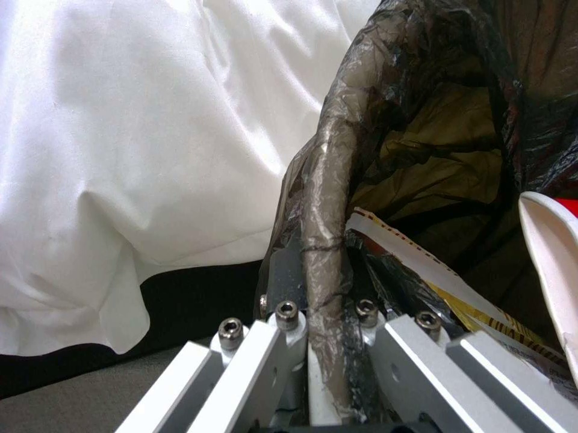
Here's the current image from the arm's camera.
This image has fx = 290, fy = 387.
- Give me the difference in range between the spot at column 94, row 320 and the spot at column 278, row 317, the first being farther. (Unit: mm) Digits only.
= 160
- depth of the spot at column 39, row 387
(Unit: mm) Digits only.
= 406
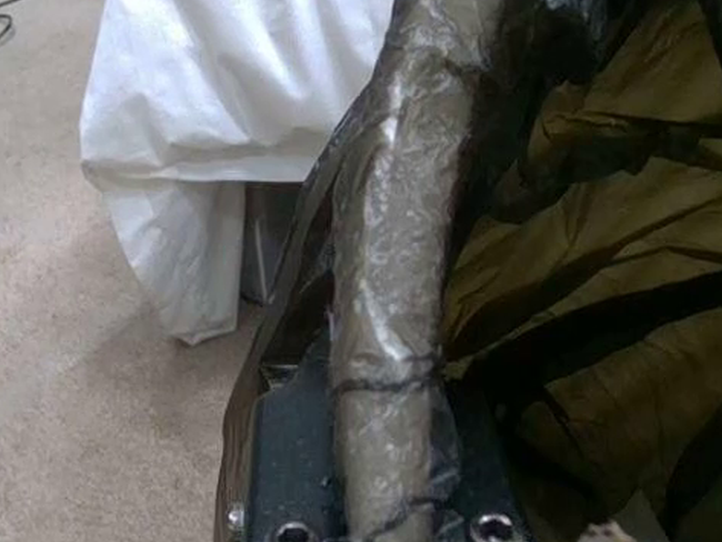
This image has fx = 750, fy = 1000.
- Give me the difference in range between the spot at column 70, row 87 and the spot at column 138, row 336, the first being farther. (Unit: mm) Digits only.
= 451
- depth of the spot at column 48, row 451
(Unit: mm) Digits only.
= 630
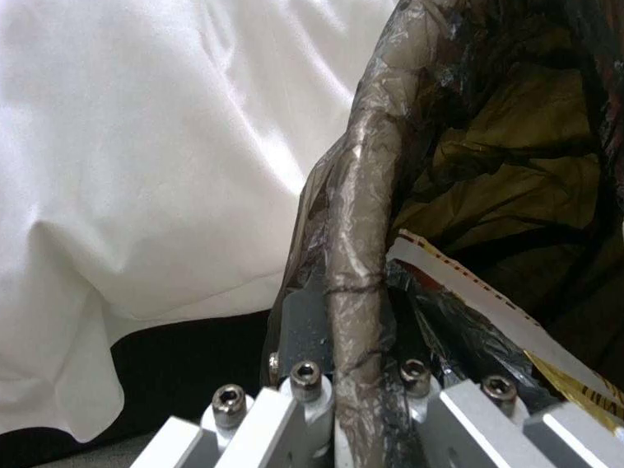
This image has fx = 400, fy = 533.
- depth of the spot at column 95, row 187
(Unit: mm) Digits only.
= 189
